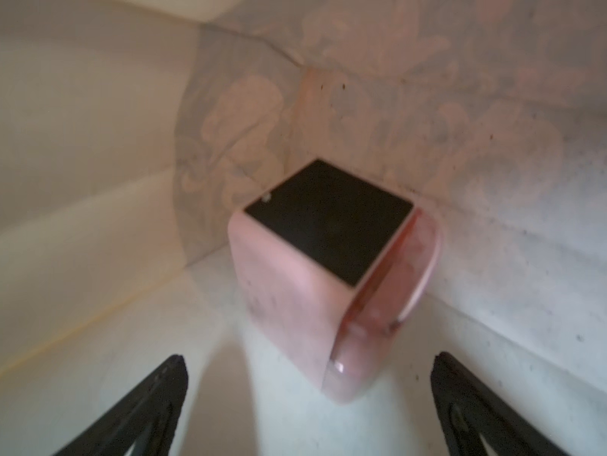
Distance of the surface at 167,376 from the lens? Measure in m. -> 0.086 m
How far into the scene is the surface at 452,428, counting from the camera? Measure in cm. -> 8.5 cm
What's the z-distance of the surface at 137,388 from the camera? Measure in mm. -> 78 mm
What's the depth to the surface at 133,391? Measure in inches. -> 3.0 in
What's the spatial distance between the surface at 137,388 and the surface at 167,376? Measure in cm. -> 0.9 cm
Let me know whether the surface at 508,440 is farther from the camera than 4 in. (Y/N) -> N
